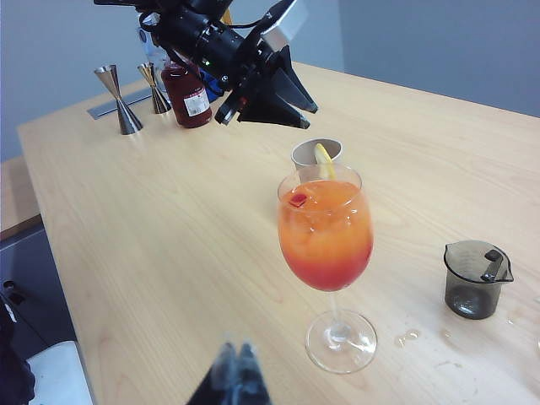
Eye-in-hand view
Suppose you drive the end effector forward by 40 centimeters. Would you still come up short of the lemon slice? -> no
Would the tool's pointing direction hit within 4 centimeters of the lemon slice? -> no
